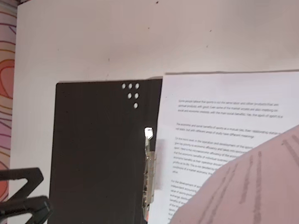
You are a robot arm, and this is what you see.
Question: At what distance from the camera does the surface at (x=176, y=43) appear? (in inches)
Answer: About 16.5in

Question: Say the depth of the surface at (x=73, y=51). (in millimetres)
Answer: About 578mm

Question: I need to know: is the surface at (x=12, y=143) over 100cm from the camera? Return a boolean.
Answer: False

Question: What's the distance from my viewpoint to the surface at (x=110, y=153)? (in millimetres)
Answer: About 485mm

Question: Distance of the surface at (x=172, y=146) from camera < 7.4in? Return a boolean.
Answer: False

